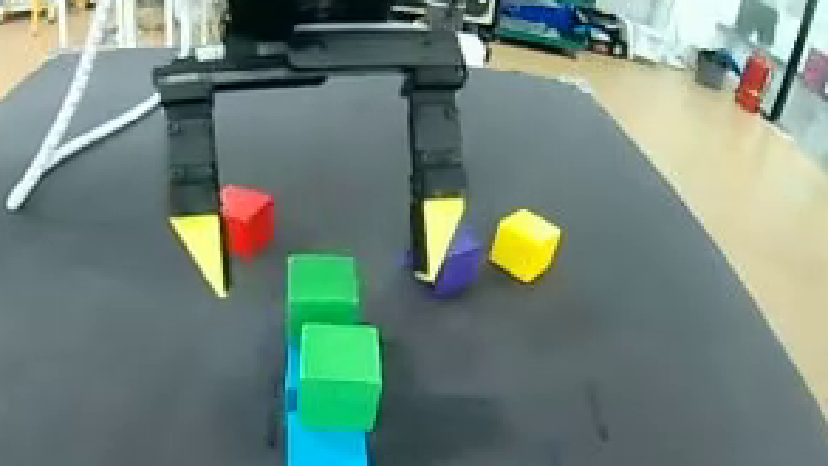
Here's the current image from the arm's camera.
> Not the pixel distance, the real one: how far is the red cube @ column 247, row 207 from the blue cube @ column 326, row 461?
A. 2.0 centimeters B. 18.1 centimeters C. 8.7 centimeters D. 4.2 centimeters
B
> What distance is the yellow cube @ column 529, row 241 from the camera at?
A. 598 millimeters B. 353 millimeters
B
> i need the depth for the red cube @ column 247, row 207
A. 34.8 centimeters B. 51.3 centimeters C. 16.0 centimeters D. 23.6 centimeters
A
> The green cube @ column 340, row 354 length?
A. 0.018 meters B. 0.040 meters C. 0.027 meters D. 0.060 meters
B
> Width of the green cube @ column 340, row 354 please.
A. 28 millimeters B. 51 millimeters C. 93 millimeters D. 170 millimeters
A
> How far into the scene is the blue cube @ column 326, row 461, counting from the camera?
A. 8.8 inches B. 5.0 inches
A
